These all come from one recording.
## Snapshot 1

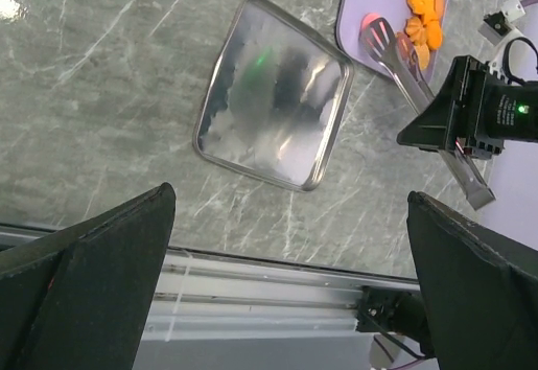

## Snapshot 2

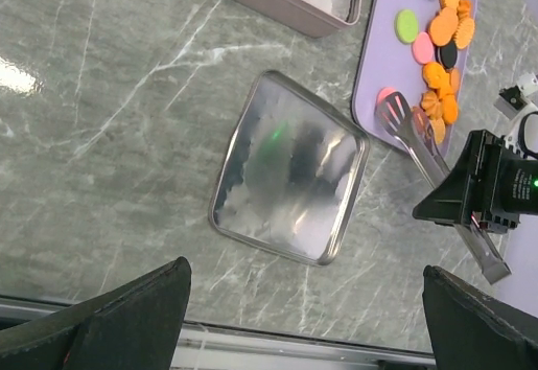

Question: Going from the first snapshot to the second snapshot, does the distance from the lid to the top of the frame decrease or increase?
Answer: increase

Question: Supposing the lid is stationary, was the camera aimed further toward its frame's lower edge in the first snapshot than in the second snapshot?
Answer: yes

